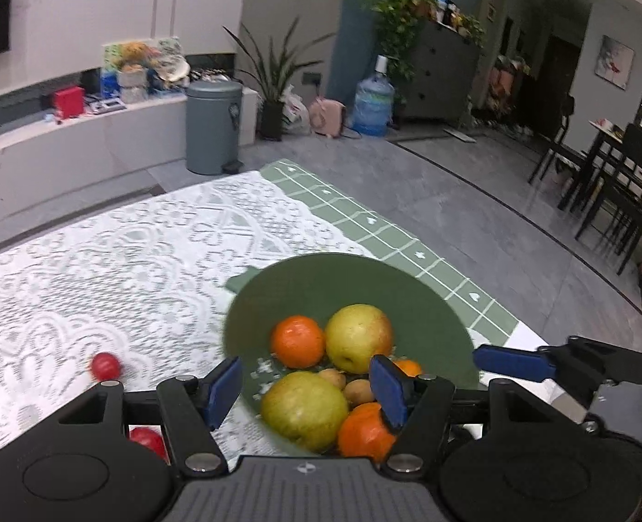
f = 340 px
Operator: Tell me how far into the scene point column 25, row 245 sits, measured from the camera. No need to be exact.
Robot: 0.4 m
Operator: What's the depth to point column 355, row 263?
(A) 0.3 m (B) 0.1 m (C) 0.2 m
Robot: A
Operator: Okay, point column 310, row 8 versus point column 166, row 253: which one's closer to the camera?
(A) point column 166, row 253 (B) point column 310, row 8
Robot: A
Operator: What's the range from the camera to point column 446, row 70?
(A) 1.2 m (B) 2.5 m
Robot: B
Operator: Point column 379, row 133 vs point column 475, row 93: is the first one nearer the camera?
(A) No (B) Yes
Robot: B
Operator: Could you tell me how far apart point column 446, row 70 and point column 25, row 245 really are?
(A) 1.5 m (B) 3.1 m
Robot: B
